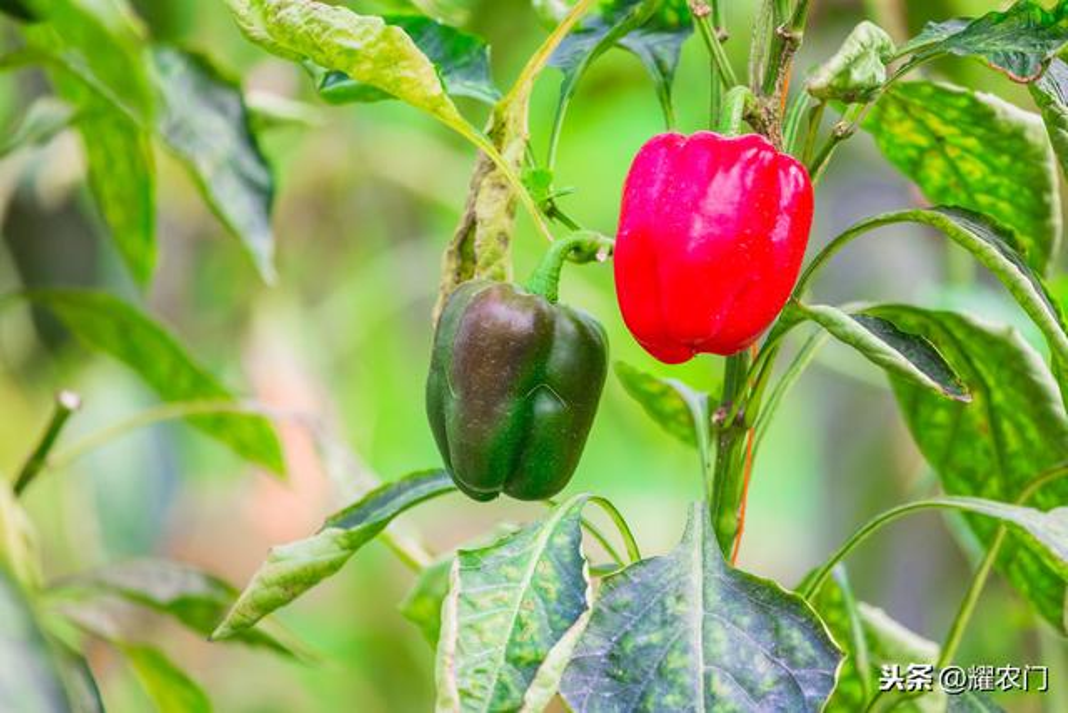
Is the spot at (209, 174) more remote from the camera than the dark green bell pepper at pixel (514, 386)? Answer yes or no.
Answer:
Yes.
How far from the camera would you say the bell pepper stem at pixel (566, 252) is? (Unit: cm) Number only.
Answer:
87.2
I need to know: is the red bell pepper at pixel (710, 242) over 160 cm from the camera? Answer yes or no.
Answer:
No.
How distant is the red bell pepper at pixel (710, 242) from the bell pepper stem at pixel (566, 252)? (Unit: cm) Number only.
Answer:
7.1
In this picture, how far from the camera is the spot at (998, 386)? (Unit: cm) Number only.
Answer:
96.7
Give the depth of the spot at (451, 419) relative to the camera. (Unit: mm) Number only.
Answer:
870
